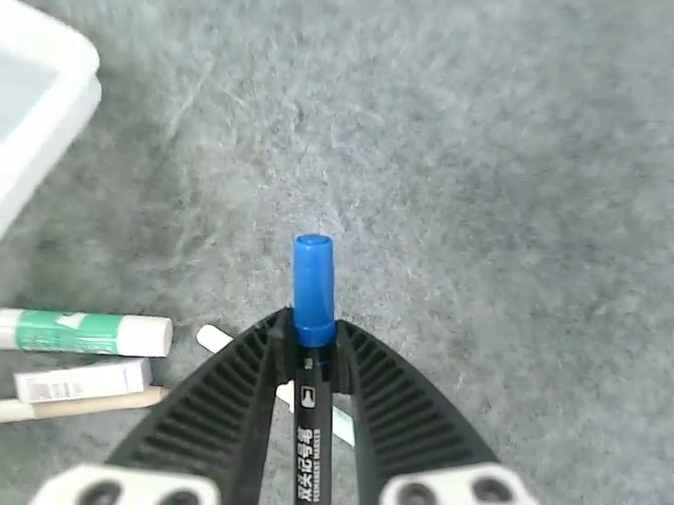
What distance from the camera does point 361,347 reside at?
121 mm

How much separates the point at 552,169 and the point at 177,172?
0.656 ft

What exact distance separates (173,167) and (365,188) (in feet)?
0.33

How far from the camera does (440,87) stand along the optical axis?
0.25 metres

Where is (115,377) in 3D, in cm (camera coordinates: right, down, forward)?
(-11.5, 6.2, 23.7)

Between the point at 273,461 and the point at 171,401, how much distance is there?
188 mm

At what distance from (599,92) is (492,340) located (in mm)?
148

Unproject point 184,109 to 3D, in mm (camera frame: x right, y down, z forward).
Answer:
(-82, -72, 241)

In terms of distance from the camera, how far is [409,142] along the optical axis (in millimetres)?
252

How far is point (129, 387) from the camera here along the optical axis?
0.24 m

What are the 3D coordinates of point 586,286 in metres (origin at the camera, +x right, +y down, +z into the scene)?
(0.135, 0.019, 0.270)

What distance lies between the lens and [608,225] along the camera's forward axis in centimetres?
26.7

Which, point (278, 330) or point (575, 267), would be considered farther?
point (575, 267)

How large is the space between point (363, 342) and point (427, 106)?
0.546 ft

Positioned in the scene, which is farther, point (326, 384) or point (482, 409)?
point (482, 409)

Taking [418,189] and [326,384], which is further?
[418,189]

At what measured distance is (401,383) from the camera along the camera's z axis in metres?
0.11

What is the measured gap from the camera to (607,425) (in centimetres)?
28.0

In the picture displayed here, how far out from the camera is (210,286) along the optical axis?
0.823 ft

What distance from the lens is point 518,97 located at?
0.26 m

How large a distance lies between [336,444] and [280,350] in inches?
6.55
